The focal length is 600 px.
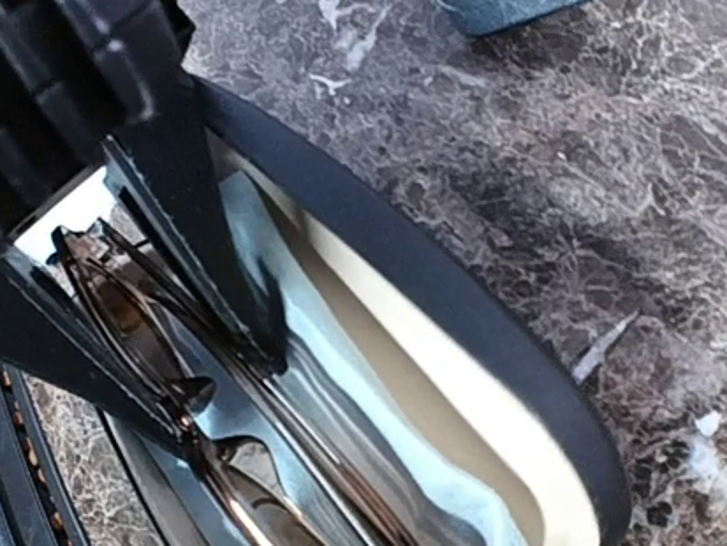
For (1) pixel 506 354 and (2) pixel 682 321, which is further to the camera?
(2) pixel 682 321

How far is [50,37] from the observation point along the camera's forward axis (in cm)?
3.7

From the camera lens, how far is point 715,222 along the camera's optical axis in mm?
129

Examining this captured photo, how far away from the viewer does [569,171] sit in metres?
0.151

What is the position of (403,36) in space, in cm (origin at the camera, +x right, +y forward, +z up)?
(1.4, 19.0, 7.9)

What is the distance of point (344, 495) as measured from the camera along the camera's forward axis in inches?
4.93

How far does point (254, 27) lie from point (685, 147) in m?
0.169

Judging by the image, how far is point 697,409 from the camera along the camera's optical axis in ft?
0.391

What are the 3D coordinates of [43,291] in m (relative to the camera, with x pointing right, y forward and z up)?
(-0.063, 0.107, -0.003)

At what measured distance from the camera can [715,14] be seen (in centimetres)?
14.2

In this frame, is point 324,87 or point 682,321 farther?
point 324,87

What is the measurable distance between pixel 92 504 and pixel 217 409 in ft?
0.332

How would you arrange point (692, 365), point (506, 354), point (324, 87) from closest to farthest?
point (506, 354), point (692, 365), point (324, 87)

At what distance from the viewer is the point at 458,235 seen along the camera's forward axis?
16.0cm

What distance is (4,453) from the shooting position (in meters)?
0.230

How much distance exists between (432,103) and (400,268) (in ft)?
0.323

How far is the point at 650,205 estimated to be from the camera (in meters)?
0.138

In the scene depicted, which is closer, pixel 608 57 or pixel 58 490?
pixel 608 57

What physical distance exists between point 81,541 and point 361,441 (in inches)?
5.41

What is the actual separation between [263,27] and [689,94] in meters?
0.160

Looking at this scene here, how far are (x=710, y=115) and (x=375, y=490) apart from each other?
125 mm

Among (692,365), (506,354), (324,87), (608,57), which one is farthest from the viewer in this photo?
(324,87)

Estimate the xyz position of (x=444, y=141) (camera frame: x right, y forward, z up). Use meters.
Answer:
(0.023, 0.171, 0.038)
